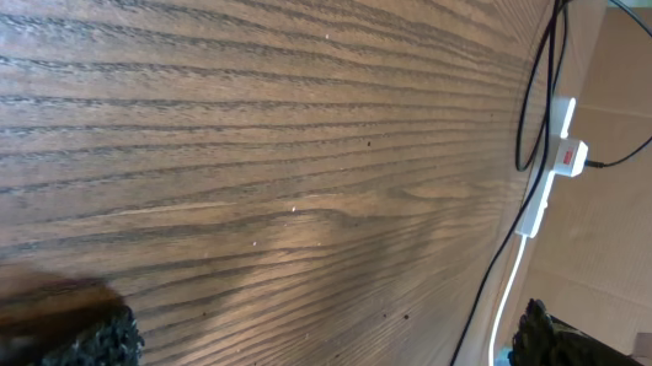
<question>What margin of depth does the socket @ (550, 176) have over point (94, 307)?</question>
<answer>46.6 centimeters</answer>
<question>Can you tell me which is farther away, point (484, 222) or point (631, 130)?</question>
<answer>point (631, 130)</answer>
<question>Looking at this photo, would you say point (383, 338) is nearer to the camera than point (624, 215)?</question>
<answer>yes</answer>
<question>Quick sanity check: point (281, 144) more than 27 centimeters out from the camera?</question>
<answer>no</answer>
